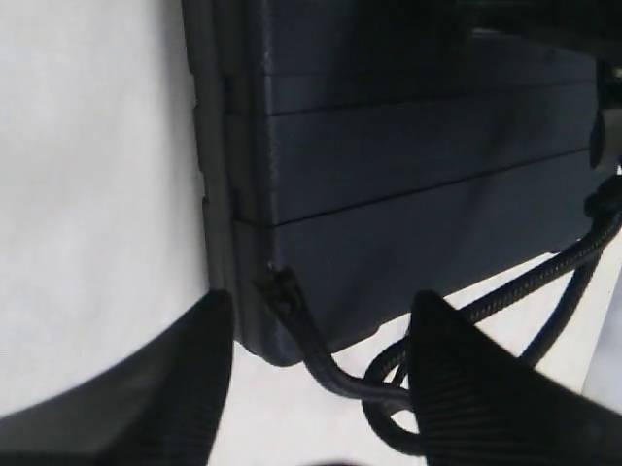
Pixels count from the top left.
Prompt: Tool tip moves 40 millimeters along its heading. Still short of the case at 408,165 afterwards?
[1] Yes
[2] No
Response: 1

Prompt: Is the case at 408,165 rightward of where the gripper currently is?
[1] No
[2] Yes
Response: 2

